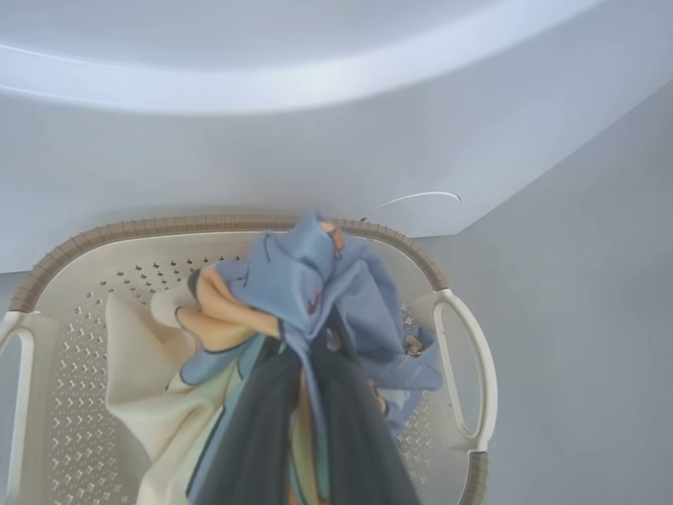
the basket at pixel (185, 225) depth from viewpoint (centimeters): 22.4
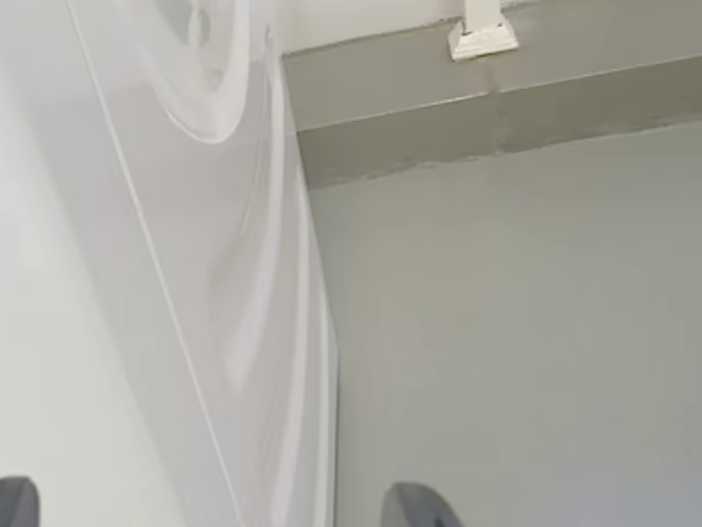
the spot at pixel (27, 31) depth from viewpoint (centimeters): 17.7
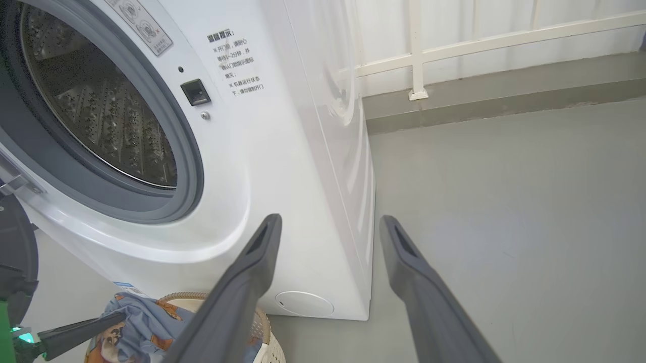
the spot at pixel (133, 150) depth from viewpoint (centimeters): 52.1
